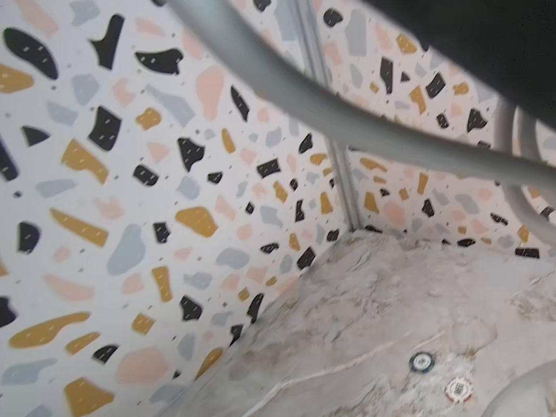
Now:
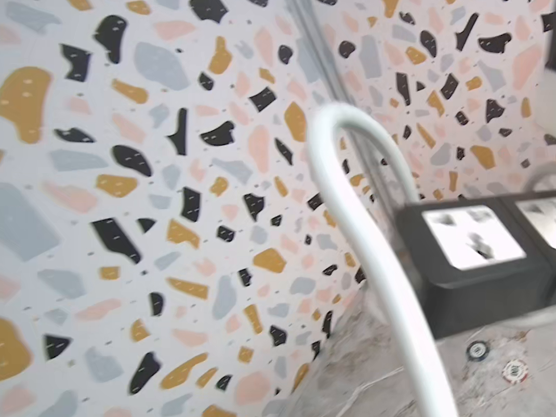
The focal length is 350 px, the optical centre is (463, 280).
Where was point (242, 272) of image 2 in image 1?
[159, 226]
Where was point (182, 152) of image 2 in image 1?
[106, 64]
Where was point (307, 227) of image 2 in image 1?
[251, 194]
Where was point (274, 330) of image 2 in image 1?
[186, 301]
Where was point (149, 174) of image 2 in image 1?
[53, 76]
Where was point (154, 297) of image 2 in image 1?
[25, 228]
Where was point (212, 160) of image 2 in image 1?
[145, 86]
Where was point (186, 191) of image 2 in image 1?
[102, 112]
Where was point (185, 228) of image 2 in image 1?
[91, 155]
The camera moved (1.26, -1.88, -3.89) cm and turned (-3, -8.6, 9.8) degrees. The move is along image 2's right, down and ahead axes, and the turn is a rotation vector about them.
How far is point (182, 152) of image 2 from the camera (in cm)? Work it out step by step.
Same point in image 1: (106, 64)
Lens distortion: small, but non-square pixels can throw off triangulation
Estimated depth ≈ 50.3 cm
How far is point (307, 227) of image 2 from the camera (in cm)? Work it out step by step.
Same point in image 1: (251, 194)
Lens distortion: small, but non-square pixels can throw off triangulation
Estimated depth ≈ 70.1 cm
